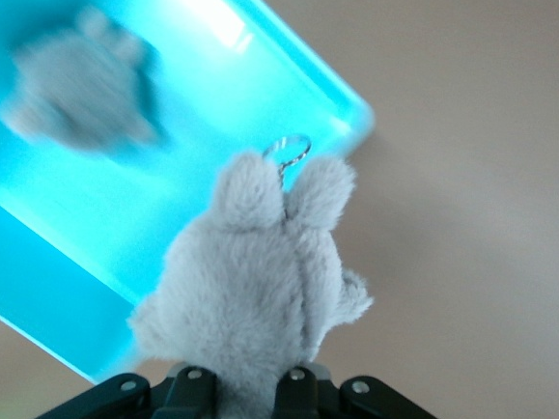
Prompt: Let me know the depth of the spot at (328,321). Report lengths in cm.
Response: 12.6

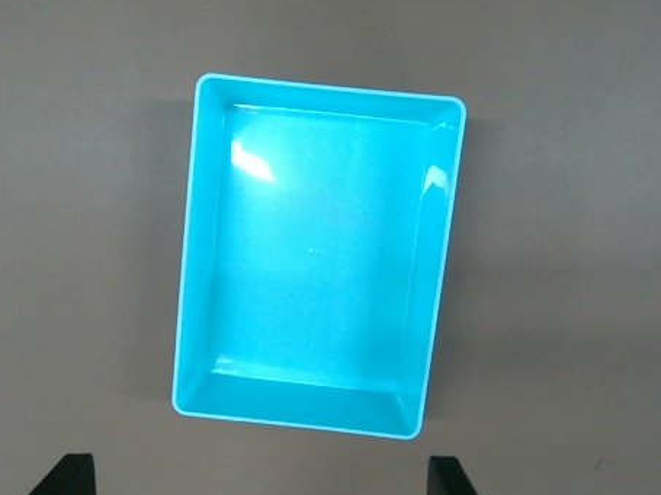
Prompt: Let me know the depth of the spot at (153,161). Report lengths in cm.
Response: 60.3

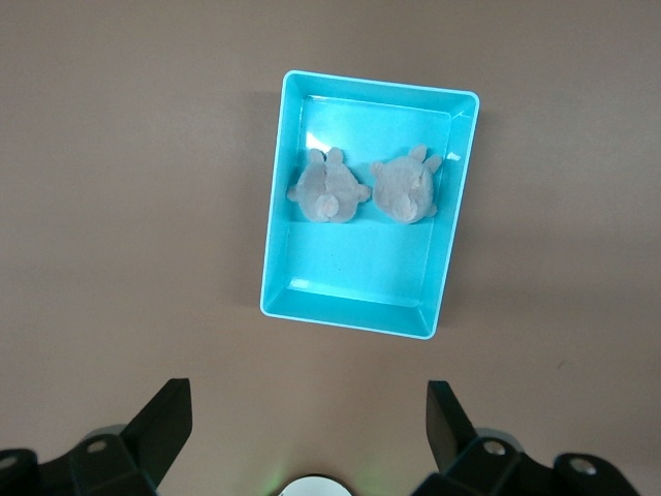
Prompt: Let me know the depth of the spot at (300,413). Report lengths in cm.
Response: 69.1

